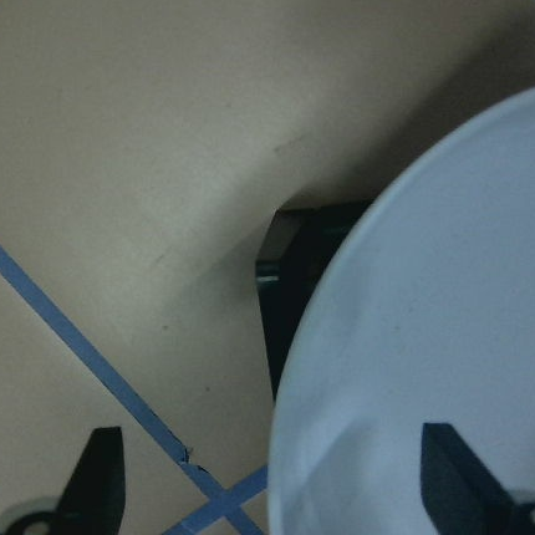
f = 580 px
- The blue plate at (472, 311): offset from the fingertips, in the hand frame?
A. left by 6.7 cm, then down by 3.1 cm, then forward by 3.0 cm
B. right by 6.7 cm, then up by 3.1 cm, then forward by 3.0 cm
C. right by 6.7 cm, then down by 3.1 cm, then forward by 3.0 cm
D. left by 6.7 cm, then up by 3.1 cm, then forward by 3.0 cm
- B. right by 6.7 cm, then up by 3.1 cm, then forward by 3.0 cm
